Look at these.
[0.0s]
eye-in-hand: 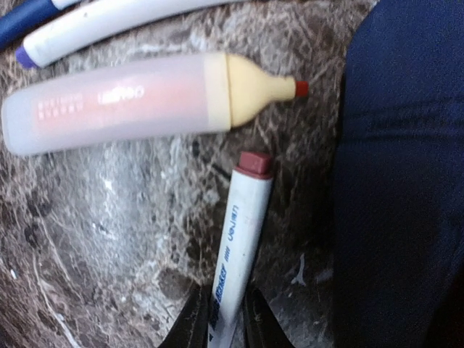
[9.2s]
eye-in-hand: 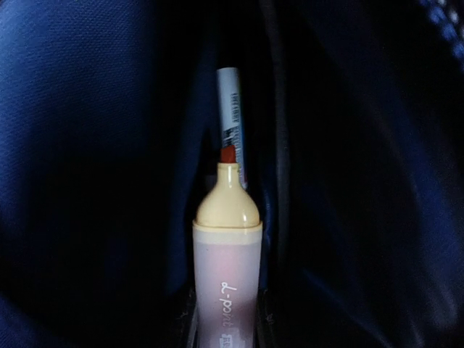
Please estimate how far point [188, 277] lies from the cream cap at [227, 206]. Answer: about 4.8 centimeters
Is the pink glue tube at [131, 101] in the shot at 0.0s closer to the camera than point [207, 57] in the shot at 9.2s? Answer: yep
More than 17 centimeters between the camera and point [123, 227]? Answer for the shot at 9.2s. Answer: nope
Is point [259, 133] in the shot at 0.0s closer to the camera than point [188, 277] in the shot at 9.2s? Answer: yep
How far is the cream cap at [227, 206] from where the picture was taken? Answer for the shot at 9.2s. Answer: about 7.5 centimeters
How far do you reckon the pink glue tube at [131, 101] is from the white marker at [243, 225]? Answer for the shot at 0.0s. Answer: about 4.7 centimeters
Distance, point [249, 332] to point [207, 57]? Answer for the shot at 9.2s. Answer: about 11.0 centimeters
